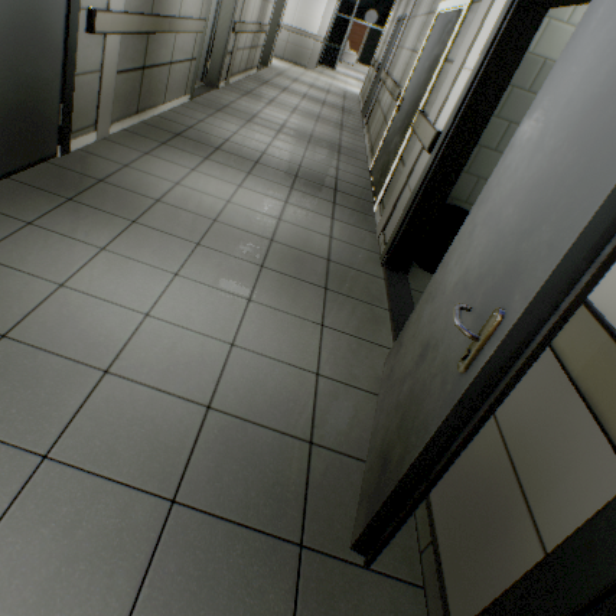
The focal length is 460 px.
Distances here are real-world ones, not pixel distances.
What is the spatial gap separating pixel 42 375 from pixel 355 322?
1.97m

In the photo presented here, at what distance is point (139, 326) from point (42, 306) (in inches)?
19.4

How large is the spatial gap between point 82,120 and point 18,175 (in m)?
1.03

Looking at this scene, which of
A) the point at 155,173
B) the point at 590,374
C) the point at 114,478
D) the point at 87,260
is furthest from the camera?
the point at 155,173

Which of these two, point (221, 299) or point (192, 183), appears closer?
point (221, 299)

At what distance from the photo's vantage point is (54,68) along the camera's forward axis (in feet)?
10.7

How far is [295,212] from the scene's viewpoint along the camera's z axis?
452 cm

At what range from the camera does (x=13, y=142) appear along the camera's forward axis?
121 inches

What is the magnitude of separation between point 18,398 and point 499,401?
1751 millimetres

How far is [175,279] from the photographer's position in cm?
286

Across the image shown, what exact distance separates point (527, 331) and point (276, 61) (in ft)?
56.9

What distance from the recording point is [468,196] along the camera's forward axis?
444 cm

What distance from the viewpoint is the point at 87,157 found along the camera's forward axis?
12.9 ft

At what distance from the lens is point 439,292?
88.4 inches

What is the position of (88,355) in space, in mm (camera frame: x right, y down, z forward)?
(-1043, 224, 2088)

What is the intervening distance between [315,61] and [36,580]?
727 inches

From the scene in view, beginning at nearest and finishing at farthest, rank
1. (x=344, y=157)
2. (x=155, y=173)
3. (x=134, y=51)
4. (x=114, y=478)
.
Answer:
(x=114, y=478) → (x=155, y=173) → (x=134, y=51) → (x=344, y=157)

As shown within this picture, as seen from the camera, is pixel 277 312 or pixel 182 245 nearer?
pixel 277 312

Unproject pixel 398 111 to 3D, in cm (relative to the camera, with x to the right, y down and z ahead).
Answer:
(116, -258, 616)

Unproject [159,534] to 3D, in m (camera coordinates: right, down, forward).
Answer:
(-0.52, 0.78, 1.56)

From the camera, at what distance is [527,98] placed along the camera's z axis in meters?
3.99

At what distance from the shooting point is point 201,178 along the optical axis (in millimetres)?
4445
